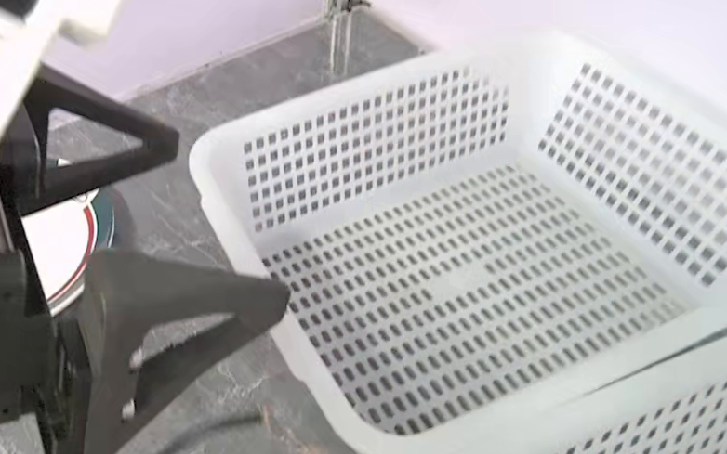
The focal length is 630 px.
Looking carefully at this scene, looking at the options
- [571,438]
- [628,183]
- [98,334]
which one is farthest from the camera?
[628,183]

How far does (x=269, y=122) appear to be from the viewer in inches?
18.72

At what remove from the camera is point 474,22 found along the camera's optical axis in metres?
0.725

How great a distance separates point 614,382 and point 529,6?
41.2 cm

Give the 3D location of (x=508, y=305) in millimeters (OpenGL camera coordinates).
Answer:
(97, -53, -515)

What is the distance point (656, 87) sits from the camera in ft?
1.761

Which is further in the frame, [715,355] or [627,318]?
[627,318]

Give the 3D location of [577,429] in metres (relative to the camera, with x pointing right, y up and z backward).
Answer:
(0.093, -0.089, -0.344)

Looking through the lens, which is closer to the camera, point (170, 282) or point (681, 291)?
point (170, 282)

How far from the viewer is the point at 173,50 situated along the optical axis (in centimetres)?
72.9

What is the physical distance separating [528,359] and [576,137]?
19.7 centimetres

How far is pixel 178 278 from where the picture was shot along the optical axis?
0.565 ft

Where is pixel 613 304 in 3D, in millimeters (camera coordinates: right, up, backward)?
(167, -52, -528)

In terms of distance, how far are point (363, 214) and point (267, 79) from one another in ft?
0.724

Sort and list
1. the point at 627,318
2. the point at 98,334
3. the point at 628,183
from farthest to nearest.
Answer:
the point at 628,183
the point at 627,318
the point at 98,334

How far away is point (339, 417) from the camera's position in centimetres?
32.6

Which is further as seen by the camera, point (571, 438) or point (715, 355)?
point (715, 355)

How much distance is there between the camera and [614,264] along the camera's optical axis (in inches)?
21.71

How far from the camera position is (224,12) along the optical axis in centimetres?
74.5

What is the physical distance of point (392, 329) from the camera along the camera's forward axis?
49.1 cm

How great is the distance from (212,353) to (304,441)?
0.793 feet

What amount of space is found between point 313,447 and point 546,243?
24.6 cm

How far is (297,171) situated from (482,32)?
31.1cm
